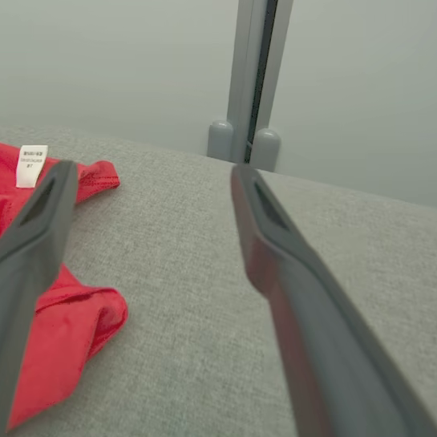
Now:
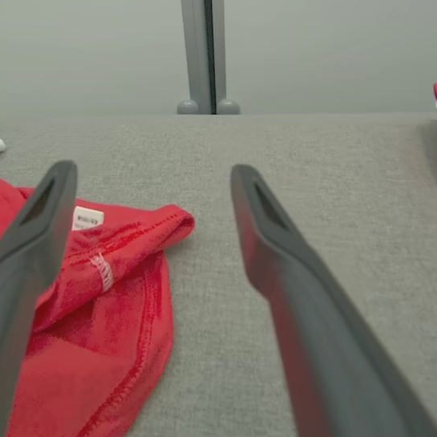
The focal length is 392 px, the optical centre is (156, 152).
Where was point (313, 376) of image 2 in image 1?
on the gripper
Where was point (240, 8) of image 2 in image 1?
[307, 30]
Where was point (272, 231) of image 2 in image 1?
on the gripper
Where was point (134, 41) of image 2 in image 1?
[175, 44]
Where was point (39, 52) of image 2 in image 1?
[68, 35]
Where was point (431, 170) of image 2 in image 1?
out of view
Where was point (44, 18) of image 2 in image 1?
out of view
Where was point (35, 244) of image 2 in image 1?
on the gripper
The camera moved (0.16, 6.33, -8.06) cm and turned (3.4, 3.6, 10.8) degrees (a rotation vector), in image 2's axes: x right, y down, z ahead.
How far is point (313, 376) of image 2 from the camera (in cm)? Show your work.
In image 1: it moves with the camera, so can't triangulate
Depth by eye ≈ 5.9 cm
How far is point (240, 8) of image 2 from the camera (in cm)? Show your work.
In image 1: (307, 30)
Lens distortion: small
Without the rotation = (307, 30) rotated by (-3.4, -3.6, -10.8) degrees = (255, 34)
Disparity in y = 34 - 8 = 26 px
Pixels from centre = 34 - 152 = -118 px
Depth = (focal length * move down - pixels from centre * move ahead) / disparity = (392 * 6.33 - (-118) * (-8.06)) / 26 = (2481.36 - 951.08) / 26 = 1530.28 / 26 = 58.9 cm
